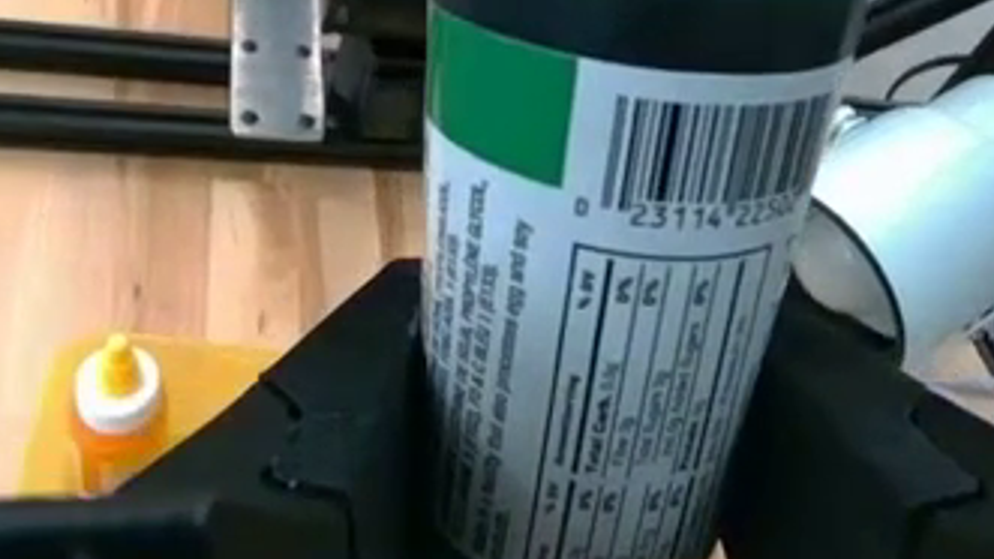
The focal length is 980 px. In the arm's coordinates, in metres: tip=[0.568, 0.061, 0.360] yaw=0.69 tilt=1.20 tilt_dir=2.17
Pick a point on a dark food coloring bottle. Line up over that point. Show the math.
Dark food coloring bottle: at (641, 130)
Going straight down, the gripper lands at: (573, 308)
Gap right in the picture ~ -0.009 m, ignoring height (the point only appears right of the landing spot because of the viewpoint)
Gap up in the picture ~ -0.019 m, ignoring height (the point only appears above the landing spot because of the viewpoint)
Picture right, in the arm's axes = (cos(yaw), sin(yaw)) = (cos(0.69), sin(0.69)) = (0.771, 0.637)
Picture up, in the arm's axes = (-sin(yaw), cos(yaw)) = (-0.637, 0.771)
Move = gap right * picture right + gap up * picture up = -0.009 * (0.771, 0.637) + (-0.019) * (-0.637, 0.771) = (0.005, -0.020) m
New position = tip + move = (0.568, 0.061) + (0.005, -0.020) = (0.573, 0.041) m
Distance to move = sqrt(0.005**2 + (-0.020)**2) = 0.021 m
Lined up before the move (within 0.02 m)? 0.021 >= 0.02, so no
